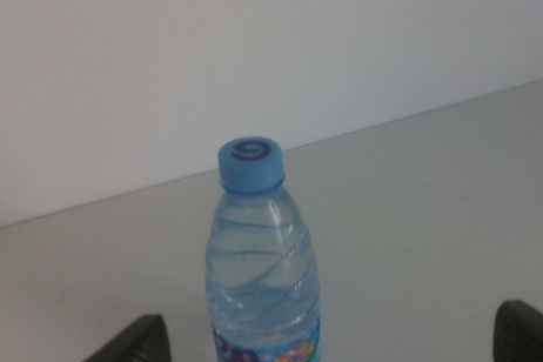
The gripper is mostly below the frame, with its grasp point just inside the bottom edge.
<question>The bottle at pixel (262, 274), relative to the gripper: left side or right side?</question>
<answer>left</answer>
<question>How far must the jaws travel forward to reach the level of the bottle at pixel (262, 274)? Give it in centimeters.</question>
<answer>approximately 15.9 cm</answer>
